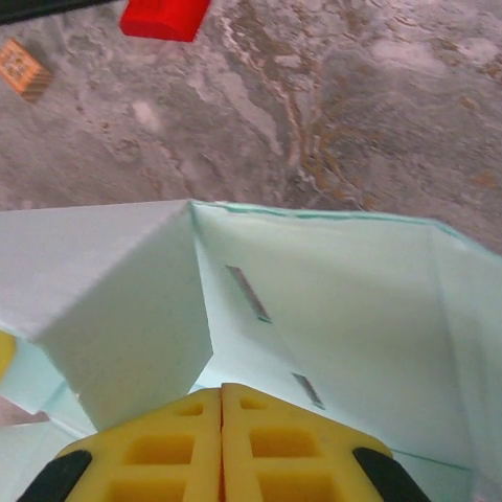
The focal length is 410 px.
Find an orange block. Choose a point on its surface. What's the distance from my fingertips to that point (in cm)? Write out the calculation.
Where the fingertips would meet: pixel (222, 406), depth ≈ 9.3 cm
Orange block: pixel (20, 68), depth ≈ 32.1 cm
Forward = object depth - fingertip depth = 32.1 - 9.3 = 22.8 cm
Right of the fingertips ≈ -15.8 cm
Down from the fingertips ≈ -18.1 cm
Total distance = √(forward² + right² + down²) = √(22.8² + (-15.8)² + (-18.1)²) = 33.1 cm
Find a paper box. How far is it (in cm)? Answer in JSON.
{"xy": [145, 276], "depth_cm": 8.0}
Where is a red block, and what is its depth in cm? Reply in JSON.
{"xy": [166, 20], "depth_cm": 26.0}
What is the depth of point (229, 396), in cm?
8.4
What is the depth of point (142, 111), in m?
0.274
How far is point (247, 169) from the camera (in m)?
0.229
